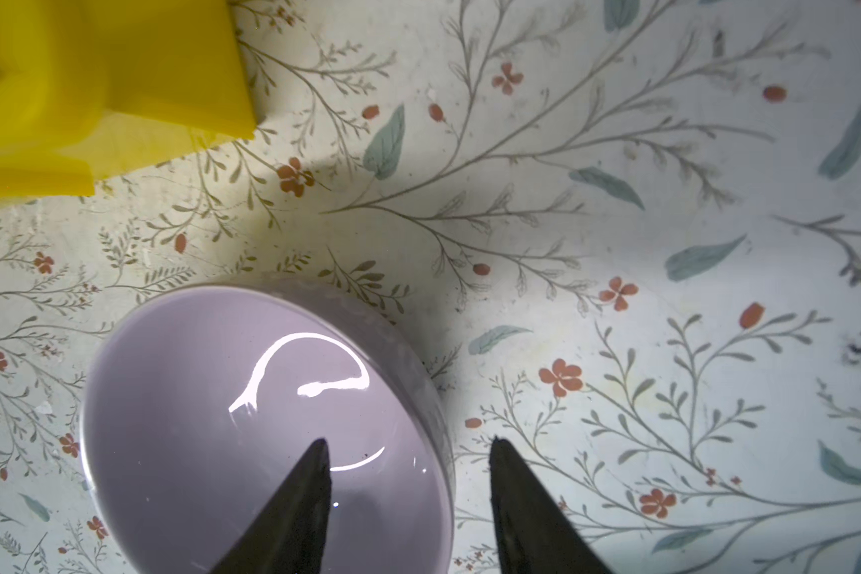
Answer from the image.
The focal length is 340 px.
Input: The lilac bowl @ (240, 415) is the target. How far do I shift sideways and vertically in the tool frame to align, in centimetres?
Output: It's 9.5 centimetres to the left and 6.7 centimetres down in the gripper's frame.
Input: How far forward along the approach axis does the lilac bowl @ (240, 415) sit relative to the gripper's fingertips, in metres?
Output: The lilac bowl @ (240, 415): 0.073 metres.
